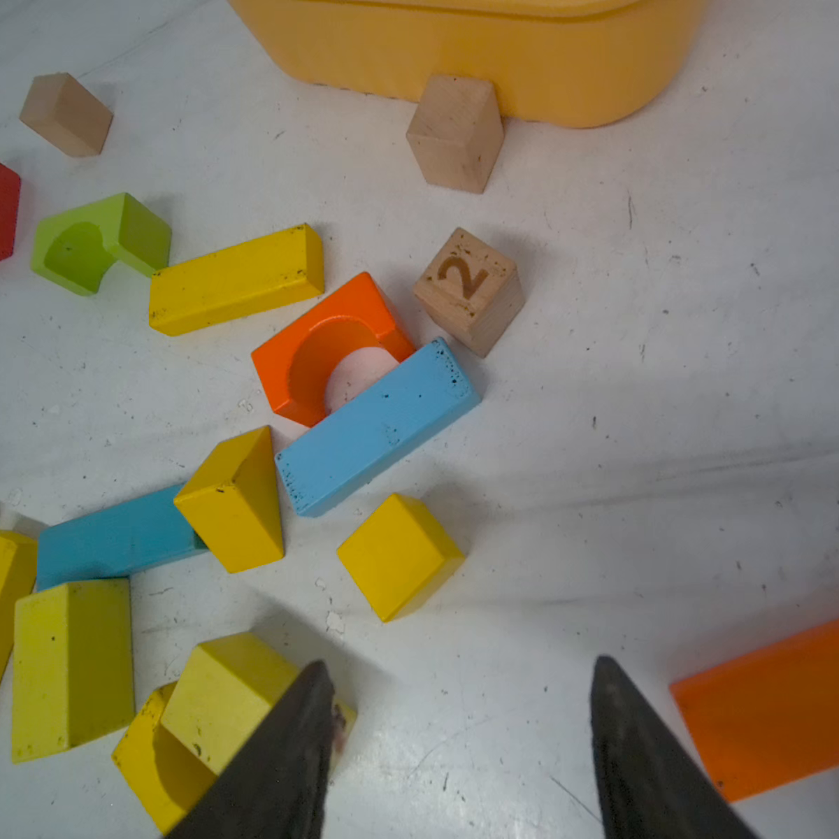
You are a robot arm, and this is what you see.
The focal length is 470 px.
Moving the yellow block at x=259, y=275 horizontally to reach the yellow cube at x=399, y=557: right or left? right
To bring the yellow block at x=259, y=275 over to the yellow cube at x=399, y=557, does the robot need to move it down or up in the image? down
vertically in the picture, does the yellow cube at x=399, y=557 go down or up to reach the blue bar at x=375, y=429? up
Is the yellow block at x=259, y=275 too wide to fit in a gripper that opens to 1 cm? yes
